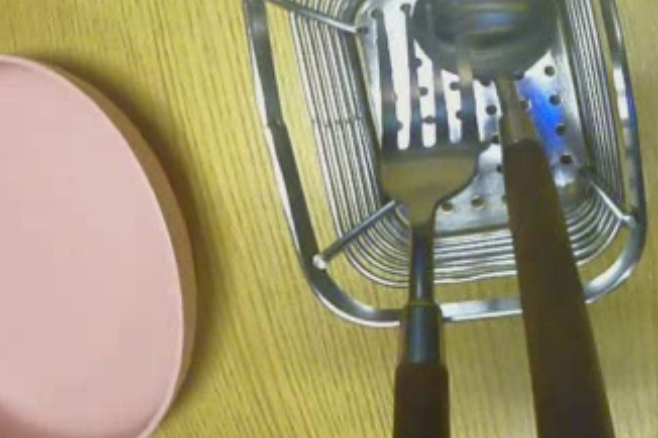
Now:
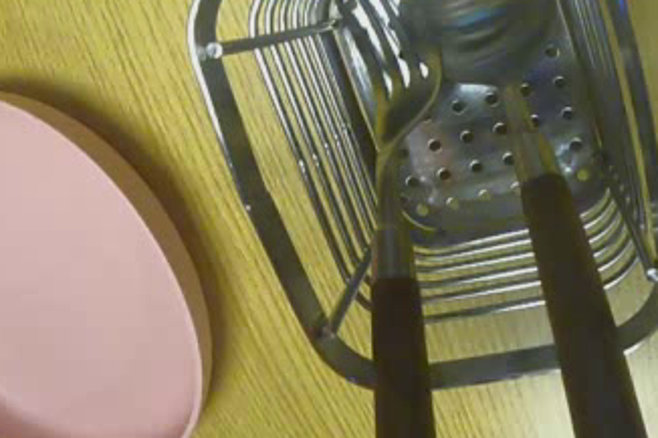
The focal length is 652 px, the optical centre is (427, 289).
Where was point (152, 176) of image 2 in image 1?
[168, 162]
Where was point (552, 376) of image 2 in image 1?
[521, 396]
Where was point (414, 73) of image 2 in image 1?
moved
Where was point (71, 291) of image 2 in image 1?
[65, 271]
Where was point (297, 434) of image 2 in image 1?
out of view
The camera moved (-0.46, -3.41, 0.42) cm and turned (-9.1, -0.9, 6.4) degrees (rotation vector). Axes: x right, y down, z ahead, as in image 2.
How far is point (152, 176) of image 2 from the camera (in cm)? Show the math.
Same point in image 1: (168, 162)
Lens distortion: too large to triangulate
Depth ≈ 22.8 cm
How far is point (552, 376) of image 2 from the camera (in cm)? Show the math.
Same point in image 1: (521, 396)
Lens distortion: too large to triangulate
Depth ≈ 23.9 cm
